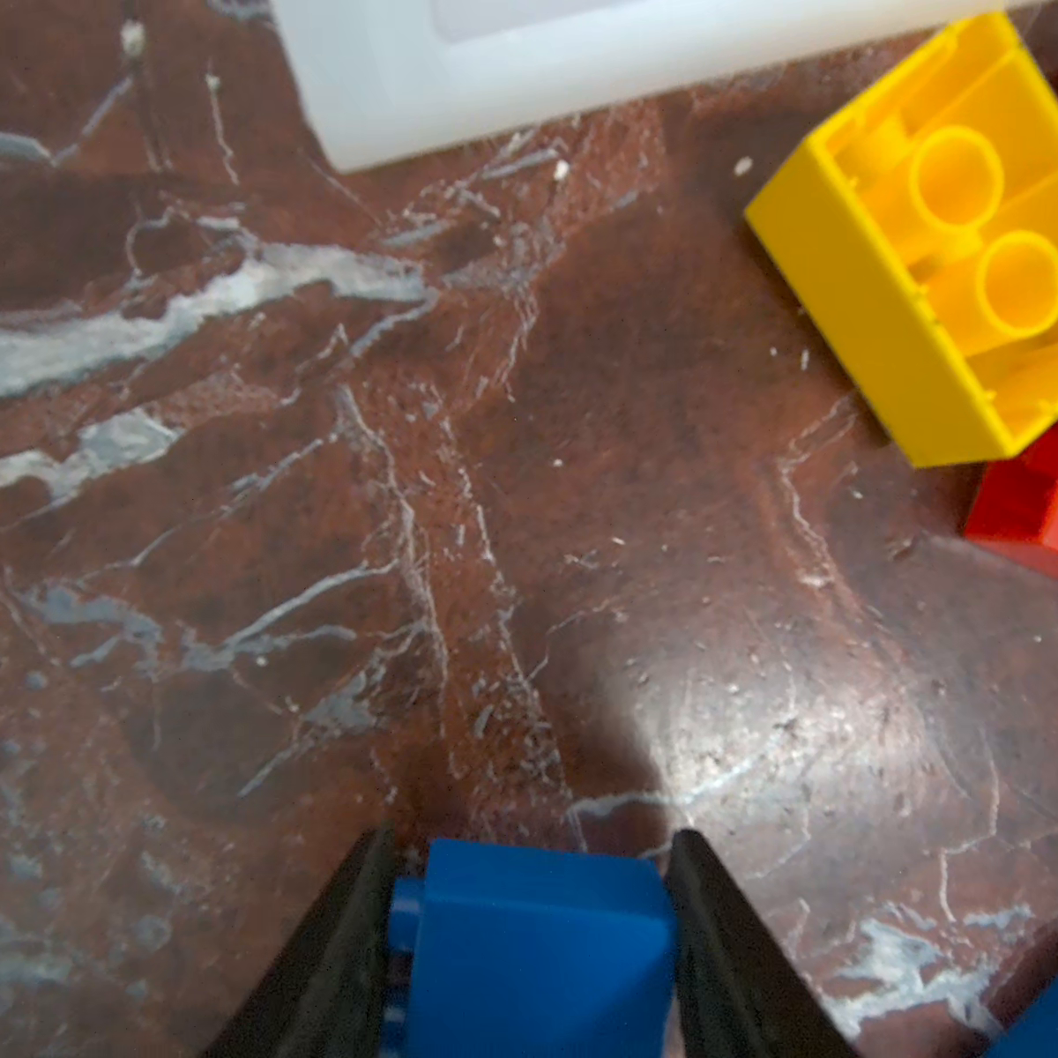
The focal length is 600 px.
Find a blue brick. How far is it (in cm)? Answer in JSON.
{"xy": [545, 949], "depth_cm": 8.2}
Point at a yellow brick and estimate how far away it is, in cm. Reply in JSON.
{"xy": [962, 255], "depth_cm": 8.3}
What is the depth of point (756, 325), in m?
0.101
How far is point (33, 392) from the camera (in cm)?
9.2
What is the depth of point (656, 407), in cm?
10.0
